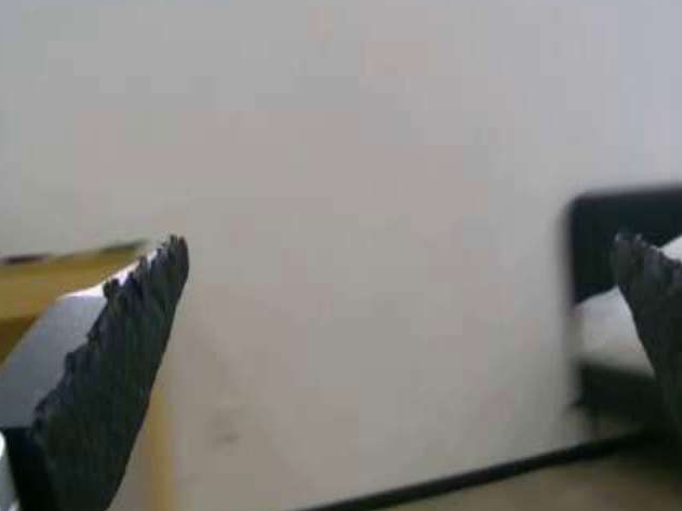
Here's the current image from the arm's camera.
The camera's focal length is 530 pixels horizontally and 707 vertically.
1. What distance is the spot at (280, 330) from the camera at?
~186 cm
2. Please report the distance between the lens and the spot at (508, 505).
~180 cm
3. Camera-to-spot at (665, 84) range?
~228 cm
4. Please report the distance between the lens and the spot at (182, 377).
~179 cm
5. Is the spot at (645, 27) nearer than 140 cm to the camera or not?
No
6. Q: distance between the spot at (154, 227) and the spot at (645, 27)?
~215 cm
